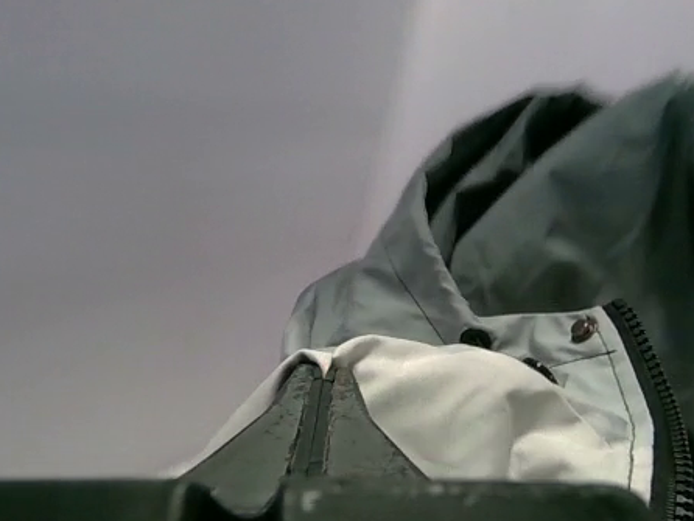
depth of the zipper located at (666, 430)
In centimeters, please. No need to be exact. Use a full sentence.
The distance between the lens and the zipper located at (666, 430) is 19 centimeters.
Does the point at (301, 52) or the point at (246, 277) sit farther from the camera? Use a full sentence.
In this photo, of the point at (301, 52) and the point at (246, 277), the more distant one is the point at (246, 277).
Does the point at (103, 234) sit beyond the 95 centimeters mark from the camera? (Y/N)
N.
distance from camera to the point at (122, 178) in centimeters? No need to be exact. Use a full sentence.
From the lens, the point at (122, 178) is about 64 centimeters away.
For the log: distance between the zipper located at (666, 430) and the point at (168, 268) in centimeters? No need to be exact. Use a full sentence.
The zipper located at (666, 430) and the point at (168, 268) are 63 centimeters apart.
How far is the point at (168, 268) from me, looking through this camera in centimeters? No need to be exact. Use a full sentence.
The depth at the point at (168, 268) is 73 centimeters.
Along the viewing direction, how far away is the point at (192, 355) in centimeters? No need to be exact. Use a full sentence.
Relative to the camera, the point at (192, 355) sits at a depth of 83 centimeters.
distance from camera to the point at (207, 299) in centimeters? No need to be exact. Use a full sentence.
The point at (207, 299) sits 80 centimeters from the camera.
